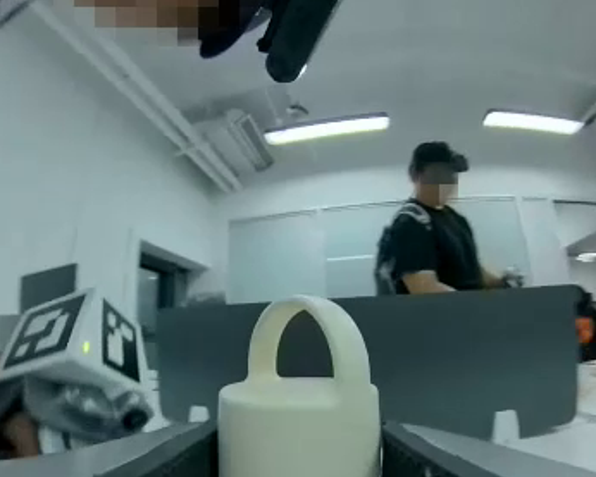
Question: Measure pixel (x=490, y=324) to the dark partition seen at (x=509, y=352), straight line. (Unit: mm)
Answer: It's about 57 millimeters.

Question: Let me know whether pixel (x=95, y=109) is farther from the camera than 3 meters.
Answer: No

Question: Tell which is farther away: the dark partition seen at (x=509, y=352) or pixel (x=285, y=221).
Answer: Pixel (x=285, y=221) is farther.

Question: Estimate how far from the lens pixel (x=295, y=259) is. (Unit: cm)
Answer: The depth is 259.4 centimeters.

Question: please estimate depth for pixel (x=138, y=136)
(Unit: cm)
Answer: Looks like 210.5 centimeters.

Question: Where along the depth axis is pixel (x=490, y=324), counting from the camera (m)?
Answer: Maybe 0.338 meters.

